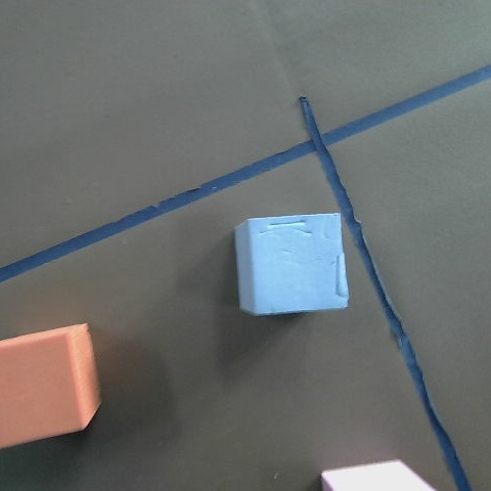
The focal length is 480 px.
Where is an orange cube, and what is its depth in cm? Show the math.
Location: (36, 383)
Opposite edges: (25, 336), (45, 437)
Apparent span = √((45 - 25)² + (437 - 336)²) = 103 px
Actual span ≈ 6.3 cm
Distance from the camera = focal length · actual span / apparent span = 480 · 6.3 / 103 = 29.4 cm
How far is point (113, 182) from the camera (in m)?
0.358
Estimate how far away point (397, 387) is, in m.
0.355
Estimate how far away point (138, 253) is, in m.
0.356
